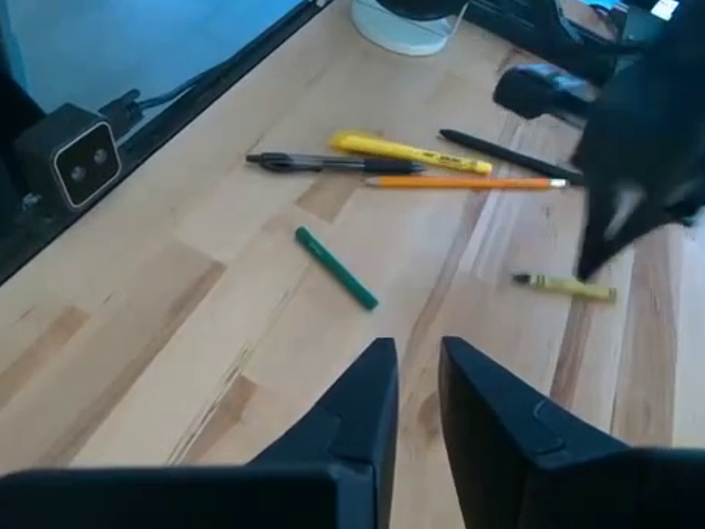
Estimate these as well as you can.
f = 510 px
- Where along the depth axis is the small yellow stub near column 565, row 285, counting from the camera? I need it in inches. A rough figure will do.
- about 15 inches
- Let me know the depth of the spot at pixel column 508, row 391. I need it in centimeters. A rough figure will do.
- about 8 centimeters
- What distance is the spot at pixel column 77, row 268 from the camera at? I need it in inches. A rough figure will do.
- about 12 inches
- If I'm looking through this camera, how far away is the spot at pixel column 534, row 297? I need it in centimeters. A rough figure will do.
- about 36 centimeters
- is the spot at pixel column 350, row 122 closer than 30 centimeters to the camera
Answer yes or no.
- no
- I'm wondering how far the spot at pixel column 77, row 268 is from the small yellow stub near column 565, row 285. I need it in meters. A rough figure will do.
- about 0.33 meters
